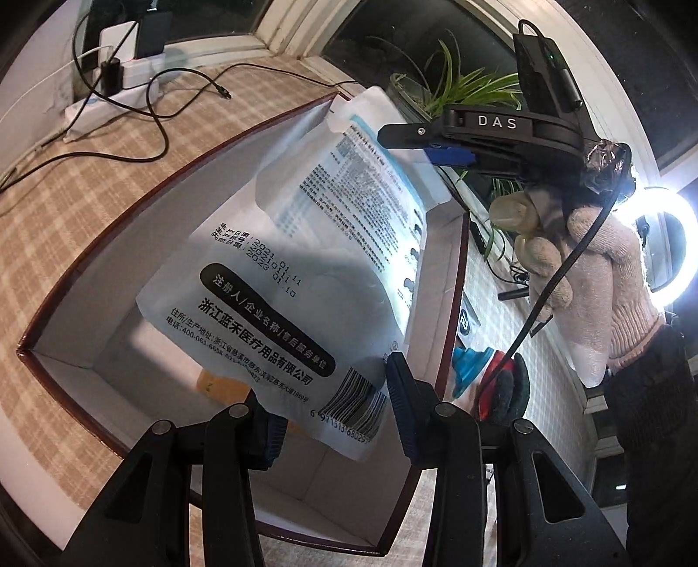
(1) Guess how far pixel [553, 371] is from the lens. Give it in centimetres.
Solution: around 55.1 centimetres
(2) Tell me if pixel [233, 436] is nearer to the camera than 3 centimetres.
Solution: no
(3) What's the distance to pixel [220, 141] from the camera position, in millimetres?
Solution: around 240 millimetres
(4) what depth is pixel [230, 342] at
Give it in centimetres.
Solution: around 6.6 centimetres
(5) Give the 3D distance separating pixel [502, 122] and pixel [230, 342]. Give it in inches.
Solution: around 5.9 inches
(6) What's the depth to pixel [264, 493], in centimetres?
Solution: around 13.3 centimetres
